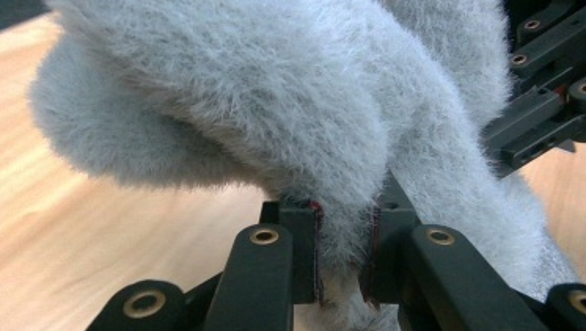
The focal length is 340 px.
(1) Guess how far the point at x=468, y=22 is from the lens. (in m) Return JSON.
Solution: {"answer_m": 0.115}
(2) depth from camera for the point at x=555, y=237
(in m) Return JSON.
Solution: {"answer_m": 0.281}
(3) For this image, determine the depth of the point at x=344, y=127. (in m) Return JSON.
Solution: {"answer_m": 0.081}
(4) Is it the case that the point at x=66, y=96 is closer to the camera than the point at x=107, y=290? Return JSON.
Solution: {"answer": true}
